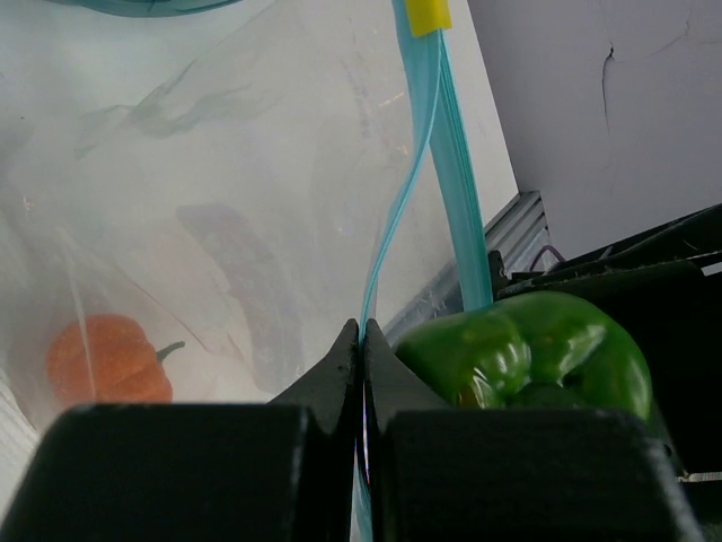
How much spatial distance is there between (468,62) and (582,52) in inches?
7.27

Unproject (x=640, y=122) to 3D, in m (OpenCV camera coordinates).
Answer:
(0.437, -0.232, 0.682)

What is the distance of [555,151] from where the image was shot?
78.0 cm

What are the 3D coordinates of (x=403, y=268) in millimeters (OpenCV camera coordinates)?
(50, -3, 539)

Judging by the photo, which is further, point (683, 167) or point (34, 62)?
point (683, 167)

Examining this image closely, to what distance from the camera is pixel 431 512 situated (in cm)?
3.0

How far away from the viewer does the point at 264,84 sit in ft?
1.297

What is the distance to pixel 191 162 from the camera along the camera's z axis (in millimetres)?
347

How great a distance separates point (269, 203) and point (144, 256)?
0.117 m

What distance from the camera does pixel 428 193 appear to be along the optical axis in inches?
22.67

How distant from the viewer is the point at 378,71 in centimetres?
49.8

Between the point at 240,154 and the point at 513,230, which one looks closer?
the point at 240,154

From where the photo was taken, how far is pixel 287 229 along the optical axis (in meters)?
0.408

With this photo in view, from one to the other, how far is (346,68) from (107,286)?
321 millimetres

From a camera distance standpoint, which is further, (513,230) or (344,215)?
(513,230)

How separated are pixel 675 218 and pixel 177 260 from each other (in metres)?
0.766

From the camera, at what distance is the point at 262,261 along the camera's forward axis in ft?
1.278

